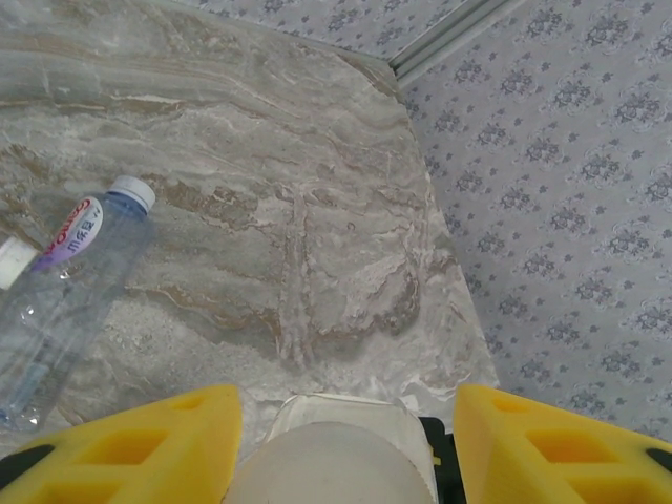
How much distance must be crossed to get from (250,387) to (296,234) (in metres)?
0.172

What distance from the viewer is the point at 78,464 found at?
5.9cm

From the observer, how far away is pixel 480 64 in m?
0.682

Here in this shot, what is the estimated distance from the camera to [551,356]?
0.683 m

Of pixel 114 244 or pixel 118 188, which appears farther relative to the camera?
pixel 114 244

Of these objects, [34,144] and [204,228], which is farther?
[204,228]

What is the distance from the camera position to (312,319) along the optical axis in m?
0.448

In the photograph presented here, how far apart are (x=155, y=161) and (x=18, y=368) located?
196 millimetres

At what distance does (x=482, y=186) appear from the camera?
0.714 m

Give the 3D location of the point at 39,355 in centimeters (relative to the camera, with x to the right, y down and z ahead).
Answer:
(-20.7, 7.0, 27.9)

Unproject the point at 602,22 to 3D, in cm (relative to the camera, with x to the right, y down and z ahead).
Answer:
(35.9, -31.6, 56.0)

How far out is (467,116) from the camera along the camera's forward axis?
0.711 metres

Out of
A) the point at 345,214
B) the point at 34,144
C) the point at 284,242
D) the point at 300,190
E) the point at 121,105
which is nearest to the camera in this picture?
the point at 34,144

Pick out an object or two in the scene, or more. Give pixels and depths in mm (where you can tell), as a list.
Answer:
- clear bottle (74,284)
- marble worktop (305,210): 484 mm

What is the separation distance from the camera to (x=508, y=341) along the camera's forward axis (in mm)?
730

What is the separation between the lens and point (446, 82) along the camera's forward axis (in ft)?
2.382

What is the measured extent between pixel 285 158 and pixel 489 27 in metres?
0.434

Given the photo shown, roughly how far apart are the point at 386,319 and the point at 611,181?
0.384 m
